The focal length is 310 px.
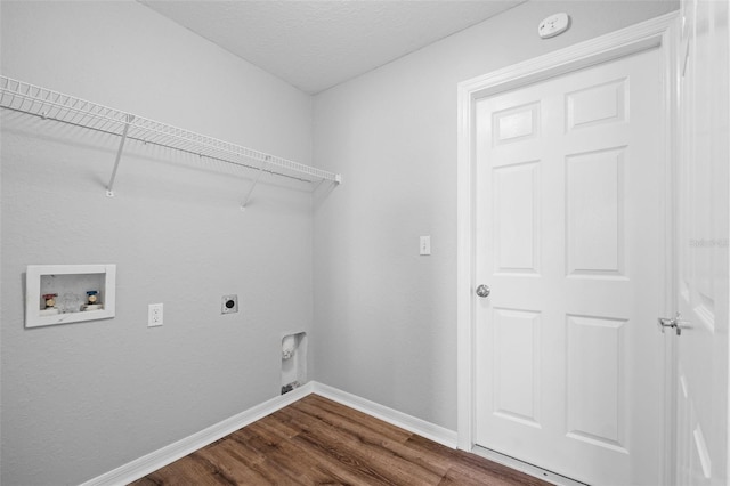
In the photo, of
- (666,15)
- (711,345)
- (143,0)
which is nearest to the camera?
(711,345)

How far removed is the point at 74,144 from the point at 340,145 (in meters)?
1.54

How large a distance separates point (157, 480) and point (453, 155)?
2.33 metres

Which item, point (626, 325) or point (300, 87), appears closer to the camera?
point (626, 325)

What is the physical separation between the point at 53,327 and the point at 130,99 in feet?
3.78

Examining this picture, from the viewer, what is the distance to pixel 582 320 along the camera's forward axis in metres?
1.54

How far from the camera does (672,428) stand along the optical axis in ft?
4.19

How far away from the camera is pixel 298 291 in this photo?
8.18 feet

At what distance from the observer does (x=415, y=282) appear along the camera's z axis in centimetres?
203

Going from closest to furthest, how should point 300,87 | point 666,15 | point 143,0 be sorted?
point 666,15
point 143,0
point 300,87

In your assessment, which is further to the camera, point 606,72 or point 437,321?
point 437,321

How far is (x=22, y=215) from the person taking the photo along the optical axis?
1312mm

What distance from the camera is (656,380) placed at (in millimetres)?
1359

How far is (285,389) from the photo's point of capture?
2402 millimetres

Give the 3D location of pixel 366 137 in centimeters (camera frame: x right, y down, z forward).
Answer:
(1, -76, 228)

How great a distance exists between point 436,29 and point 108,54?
1742 mm

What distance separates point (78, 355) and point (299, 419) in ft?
4.28

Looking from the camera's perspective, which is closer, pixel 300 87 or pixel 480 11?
pixel 480 11

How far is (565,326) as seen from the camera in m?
1.58

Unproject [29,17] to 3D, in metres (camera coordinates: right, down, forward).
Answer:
(-1.42, -0.95, 1.33)

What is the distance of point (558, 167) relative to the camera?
5.24 feet

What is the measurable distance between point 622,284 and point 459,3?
1623 millimetres

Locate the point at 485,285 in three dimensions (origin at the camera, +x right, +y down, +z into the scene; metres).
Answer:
(0.70, 0.25, 1.82)
